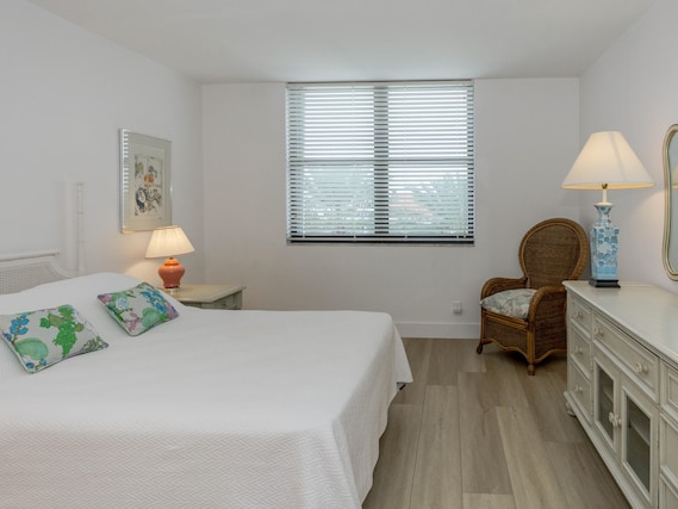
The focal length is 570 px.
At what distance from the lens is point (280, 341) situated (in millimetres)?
2828

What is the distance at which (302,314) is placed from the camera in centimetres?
348

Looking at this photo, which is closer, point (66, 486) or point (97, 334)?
point (66, 486)

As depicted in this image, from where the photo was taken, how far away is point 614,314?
7.91 ft

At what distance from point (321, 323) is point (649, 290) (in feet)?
5.90

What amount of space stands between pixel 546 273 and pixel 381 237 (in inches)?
59.3

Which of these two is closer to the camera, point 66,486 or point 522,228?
point 66,486

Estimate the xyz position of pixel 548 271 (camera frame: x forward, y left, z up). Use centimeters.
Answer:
(470, -175, -14)

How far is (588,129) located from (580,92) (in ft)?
1.38

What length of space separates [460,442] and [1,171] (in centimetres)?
282

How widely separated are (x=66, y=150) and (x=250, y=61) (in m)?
1.70

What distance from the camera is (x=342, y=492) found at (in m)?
1.73

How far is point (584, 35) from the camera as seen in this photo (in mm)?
3809

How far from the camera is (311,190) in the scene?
5.44 m

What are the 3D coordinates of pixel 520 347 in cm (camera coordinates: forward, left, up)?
(432, -139, -71)

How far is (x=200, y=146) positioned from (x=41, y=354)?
3.37 metres

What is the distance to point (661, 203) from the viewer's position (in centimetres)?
314

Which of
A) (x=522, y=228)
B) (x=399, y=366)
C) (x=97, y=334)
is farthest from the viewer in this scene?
(x=522, y=228)

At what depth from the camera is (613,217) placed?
13.2 feet

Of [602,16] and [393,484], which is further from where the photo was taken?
[602,16]

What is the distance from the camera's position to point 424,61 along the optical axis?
14.8 feet

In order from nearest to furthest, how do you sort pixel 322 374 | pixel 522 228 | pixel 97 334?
pixel 322 374, pixel 97 334, pixel 522 228

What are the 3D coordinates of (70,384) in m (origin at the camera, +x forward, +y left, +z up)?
(2.20, 1.03, -0.50)
